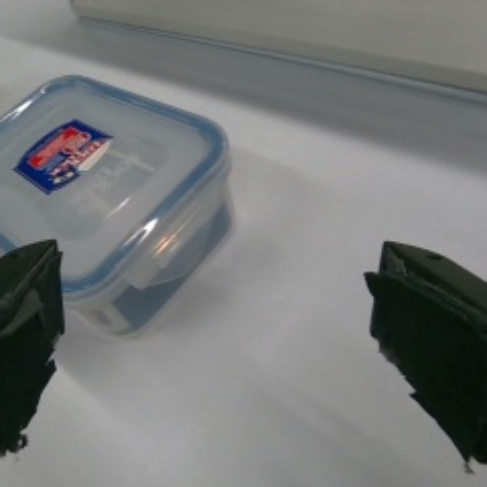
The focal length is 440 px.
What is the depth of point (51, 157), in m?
0.187
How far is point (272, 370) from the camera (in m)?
0.162
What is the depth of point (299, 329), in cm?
16.8
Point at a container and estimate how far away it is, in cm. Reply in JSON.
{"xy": [86, 193], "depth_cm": 16.8}
